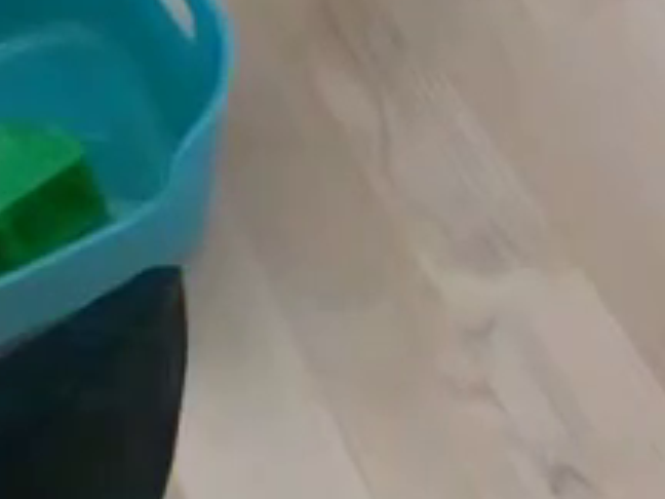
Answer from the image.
Question: The surface at (358, 337) — depth? Round it. Say it as you would aloud.
Answer: Twelve inches.

Question: What's the spatial distance between the surface at (146, 137) and the surface at (358, 337)? Round it. Say it as you would aloud.
Answer: Four inches.

Question: please estimate depth for the surface at (257, 140)
Round it. Say it as you would aloud.
Answer: Fourteen inches.

